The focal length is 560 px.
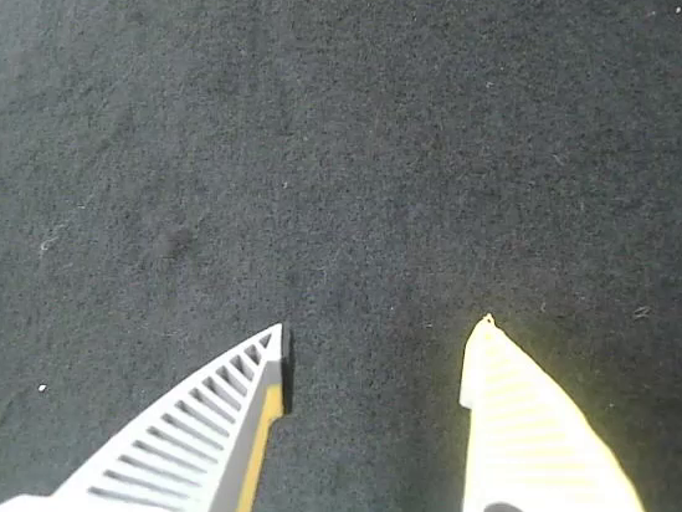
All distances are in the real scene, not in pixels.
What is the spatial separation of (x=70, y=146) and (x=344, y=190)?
4.58 inches

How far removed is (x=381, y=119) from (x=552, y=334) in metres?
0.09

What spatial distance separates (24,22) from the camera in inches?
9.85

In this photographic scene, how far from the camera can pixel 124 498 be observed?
80mm

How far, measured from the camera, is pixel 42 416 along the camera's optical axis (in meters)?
0.19

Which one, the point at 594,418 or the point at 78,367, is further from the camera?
the point at 78,367

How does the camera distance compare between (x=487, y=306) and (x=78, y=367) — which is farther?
(x=78, y=367)

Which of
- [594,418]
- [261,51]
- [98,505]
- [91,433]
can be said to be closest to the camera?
[98,505]

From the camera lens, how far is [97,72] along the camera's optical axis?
23.0cm

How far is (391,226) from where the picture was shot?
0.591 ft

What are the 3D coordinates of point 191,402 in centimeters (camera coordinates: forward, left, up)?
(10.0, 2.7, -2.6)

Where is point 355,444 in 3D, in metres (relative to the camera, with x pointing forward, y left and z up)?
(0.162, -0.004, -0.053)

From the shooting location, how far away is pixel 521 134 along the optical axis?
0.18m

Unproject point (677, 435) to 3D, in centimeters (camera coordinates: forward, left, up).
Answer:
(14.6, -8.4, -4.5)

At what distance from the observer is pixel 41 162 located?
0.22m

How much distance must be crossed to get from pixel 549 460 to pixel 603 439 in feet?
0.24

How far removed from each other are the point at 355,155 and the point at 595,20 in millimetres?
90

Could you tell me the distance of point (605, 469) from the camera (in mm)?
84

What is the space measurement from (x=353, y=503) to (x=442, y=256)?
0.07 metres

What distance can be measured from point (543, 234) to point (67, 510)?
0.14 metres

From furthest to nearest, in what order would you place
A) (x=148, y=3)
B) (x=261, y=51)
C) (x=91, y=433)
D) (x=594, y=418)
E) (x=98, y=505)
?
(x=148, y=3) > (x=261, y=51) > (x=91, y=433) > (x=594, y=418) > (x=98, y=505)

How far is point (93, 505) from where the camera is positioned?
0.256ft

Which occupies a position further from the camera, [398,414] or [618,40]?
[618,40]
